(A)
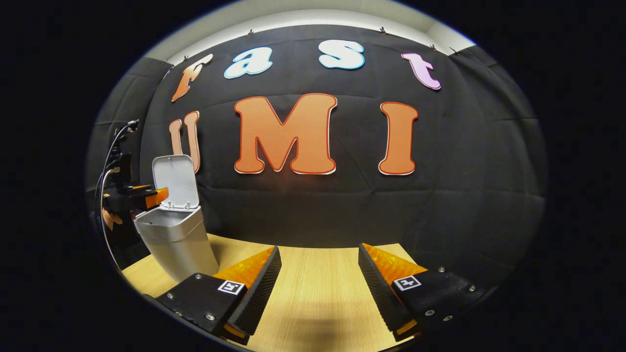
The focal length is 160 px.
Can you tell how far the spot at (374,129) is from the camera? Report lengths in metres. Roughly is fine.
0.47 meters
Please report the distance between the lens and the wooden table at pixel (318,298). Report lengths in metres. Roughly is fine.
0.34 meters
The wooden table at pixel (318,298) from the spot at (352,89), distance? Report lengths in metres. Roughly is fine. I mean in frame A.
0.78 meters
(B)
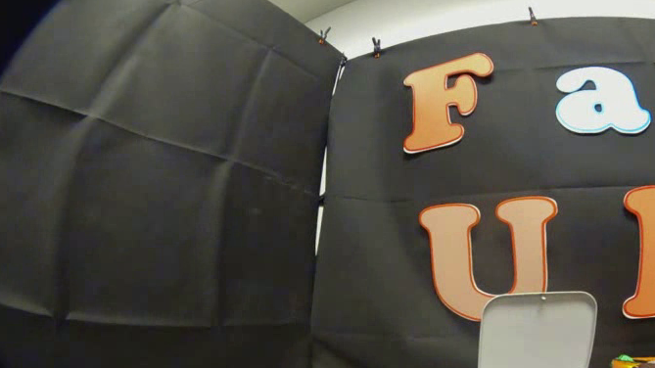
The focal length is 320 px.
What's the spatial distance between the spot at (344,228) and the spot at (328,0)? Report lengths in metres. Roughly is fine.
2.63 meters
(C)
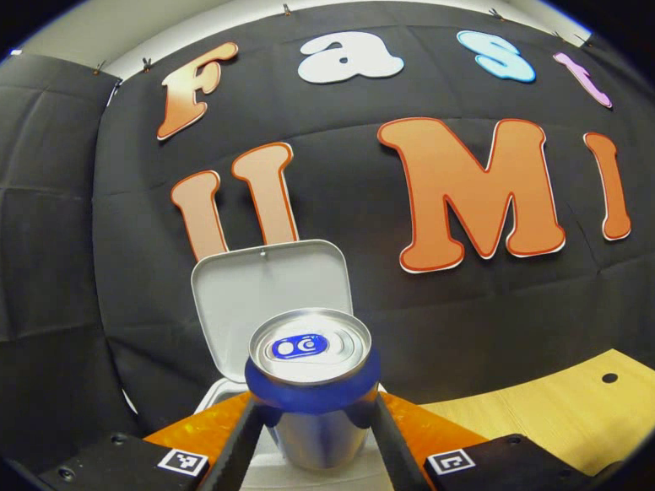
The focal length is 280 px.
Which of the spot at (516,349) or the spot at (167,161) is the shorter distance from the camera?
the spot at (516,349)
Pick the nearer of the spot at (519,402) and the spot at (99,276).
the spot at (519,402)
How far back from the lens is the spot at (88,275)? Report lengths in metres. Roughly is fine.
0.54 meters
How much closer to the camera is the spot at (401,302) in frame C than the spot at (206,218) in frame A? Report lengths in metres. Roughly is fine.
0.10 meters
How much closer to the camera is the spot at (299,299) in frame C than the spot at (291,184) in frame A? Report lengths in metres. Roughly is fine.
0.17 meters
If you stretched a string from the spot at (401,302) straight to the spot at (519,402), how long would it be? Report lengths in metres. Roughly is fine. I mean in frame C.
0.47 meters
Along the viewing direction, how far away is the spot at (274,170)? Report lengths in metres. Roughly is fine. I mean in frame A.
0.52 meters
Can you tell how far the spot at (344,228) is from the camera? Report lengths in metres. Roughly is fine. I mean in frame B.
0.91 meters
